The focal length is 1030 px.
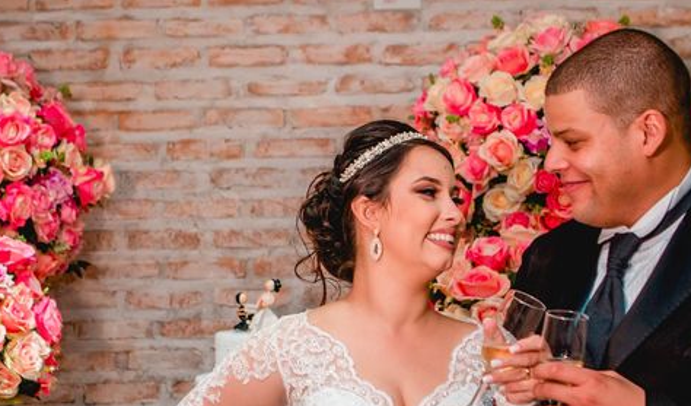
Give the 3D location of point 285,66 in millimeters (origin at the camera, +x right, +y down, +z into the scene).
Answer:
(-211, -474, 3598)

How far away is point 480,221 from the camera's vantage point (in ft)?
9.42

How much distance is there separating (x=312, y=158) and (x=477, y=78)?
35.5 inches

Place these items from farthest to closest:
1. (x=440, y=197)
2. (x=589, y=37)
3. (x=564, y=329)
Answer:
1. (x=589, y=37)
2. (x=440, y=197)
3. (x=564, y=329)

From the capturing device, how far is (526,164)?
8.99 ft

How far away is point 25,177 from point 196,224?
72 cm

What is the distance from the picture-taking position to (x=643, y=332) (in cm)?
214

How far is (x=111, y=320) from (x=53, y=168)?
2.32 feet

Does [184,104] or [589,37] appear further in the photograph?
[184,104]

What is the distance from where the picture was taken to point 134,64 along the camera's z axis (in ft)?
11.8

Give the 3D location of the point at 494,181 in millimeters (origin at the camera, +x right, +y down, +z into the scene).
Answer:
(406, -57, 2828)

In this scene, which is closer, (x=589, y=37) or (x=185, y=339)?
(x=589, y=37)

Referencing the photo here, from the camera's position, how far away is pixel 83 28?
3.60 metres

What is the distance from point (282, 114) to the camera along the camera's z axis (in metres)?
3.60

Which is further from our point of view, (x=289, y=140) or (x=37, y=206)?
(x=289, y=140)

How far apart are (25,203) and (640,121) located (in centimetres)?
174

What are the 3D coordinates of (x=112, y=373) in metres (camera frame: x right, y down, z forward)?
(-0.81, 0.59, 3.60)

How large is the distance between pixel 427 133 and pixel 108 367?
1439mm

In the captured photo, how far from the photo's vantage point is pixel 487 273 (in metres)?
2.75

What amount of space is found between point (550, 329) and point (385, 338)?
540 mm

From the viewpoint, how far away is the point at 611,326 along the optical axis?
224 cm

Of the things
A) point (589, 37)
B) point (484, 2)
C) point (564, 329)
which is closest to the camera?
point (564, 329)

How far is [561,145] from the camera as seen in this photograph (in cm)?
231
